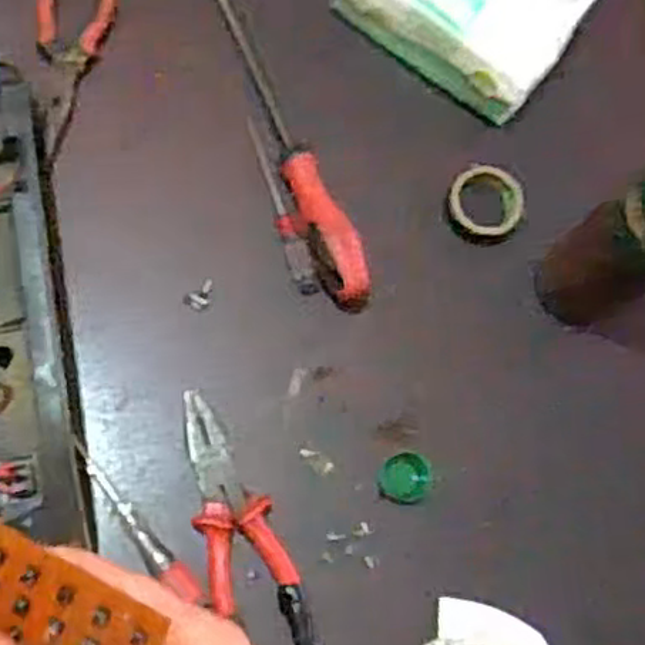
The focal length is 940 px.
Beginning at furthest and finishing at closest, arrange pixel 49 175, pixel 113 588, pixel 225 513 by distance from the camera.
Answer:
pixel 49 175, pixel 225 513, pixel 113 588

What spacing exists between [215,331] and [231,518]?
0.126 metres

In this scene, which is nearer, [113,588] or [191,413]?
[113,588]

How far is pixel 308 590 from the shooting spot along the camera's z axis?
0.565 meters

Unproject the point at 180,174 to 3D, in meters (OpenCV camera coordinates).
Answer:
(-0.094, -0.096, 0.627)

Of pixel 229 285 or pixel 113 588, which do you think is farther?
pixel 229 285

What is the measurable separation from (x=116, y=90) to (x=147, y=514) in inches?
10.95

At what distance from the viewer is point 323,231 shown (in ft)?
1.980

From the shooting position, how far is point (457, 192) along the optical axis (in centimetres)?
65.5

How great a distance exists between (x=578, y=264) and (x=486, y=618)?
235 mm

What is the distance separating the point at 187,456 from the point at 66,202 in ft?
0.600

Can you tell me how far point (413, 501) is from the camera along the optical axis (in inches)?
23.24

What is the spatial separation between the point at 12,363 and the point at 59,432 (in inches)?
2.16

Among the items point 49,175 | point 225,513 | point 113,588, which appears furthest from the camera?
point 49,175

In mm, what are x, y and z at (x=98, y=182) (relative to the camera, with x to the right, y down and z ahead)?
(-146, -90, 614)

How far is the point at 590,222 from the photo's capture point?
0.632 metres

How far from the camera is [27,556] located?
1.207 ft

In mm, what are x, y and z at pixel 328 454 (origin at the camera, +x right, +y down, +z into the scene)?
(3, 85, 595)

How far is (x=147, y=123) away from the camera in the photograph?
0.630 m

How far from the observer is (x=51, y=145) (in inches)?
24.05

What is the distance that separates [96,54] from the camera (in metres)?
0.632

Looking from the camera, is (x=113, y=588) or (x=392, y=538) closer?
(x=113, y=588)

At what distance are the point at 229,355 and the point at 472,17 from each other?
0.260m
